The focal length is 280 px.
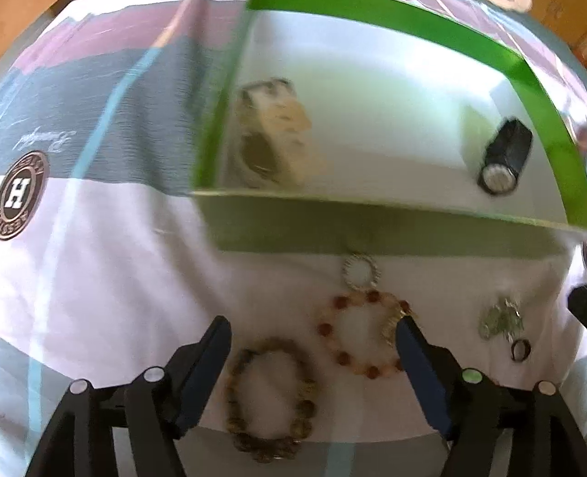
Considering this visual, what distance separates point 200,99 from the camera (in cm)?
18.6

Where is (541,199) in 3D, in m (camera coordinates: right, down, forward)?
(0.227, -0.039, 0.183)

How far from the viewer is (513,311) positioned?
161 mm

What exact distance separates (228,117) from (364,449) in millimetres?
201

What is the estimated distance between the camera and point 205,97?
0.187m

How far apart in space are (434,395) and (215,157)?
0.399 ft

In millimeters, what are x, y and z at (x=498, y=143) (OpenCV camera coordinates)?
(166, -81, 177)

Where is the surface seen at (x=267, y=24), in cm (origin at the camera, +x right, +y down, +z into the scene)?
(-2.6, -18.6, 19.3)

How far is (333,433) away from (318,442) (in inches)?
0.40

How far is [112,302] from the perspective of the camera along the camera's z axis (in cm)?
13.7

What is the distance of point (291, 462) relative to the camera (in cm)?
12.0

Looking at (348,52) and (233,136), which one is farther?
(348,52)

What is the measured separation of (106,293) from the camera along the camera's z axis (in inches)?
5.45

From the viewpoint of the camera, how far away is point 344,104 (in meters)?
0.199

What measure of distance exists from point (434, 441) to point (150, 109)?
0.306 metres

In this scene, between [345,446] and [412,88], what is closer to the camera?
[345,446]

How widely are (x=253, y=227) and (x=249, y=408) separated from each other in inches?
3.76

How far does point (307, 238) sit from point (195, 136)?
10.9 cm

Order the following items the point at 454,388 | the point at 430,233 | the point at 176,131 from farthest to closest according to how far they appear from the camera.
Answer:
the point at 176,131, the point at 430,233, the point at 454,388

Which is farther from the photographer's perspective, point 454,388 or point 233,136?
point 233,136

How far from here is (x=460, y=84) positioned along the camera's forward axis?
0.762 ft

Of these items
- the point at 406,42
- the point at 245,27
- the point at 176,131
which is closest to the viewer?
the point at 245,27

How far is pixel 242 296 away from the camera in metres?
0.148
